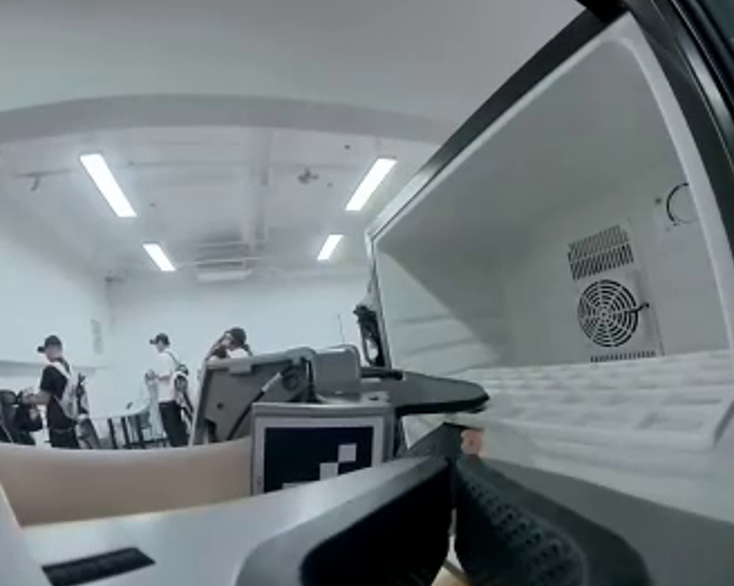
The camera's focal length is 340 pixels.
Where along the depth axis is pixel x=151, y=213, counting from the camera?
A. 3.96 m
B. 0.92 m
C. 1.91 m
A. 3.96 m

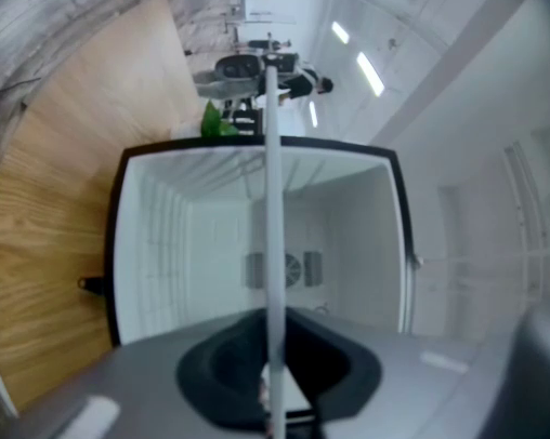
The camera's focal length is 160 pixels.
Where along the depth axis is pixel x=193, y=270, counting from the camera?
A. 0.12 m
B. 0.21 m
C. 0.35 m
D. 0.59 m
C. 0.35 m

